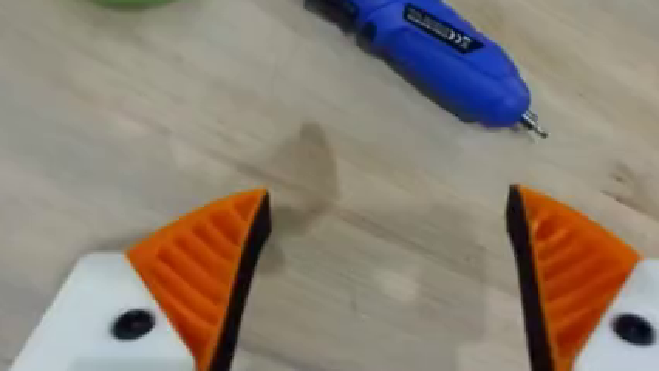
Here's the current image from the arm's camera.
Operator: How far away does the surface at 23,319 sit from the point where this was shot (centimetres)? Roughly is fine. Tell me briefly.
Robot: From the viewpoint of this photo, the surface at 23,319 is 31 centimetres away.
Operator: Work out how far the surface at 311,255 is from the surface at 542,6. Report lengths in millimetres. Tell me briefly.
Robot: As the crow flies, the surface at 311,255 to the surface at 542,6 is 230 millimetres.
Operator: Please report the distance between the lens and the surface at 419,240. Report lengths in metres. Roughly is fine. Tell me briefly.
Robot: Looking through the camera, the surface at 419,240 is about 0.35 metres away.
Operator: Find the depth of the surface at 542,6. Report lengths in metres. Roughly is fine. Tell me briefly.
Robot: The distance between the lens and the surface at 542,6 is 0.38 metres.
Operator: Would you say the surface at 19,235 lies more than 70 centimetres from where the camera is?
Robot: no
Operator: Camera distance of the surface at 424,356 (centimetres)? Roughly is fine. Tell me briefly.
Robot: The surface at 424,356 appears at a camera distance of 35 centimetres.
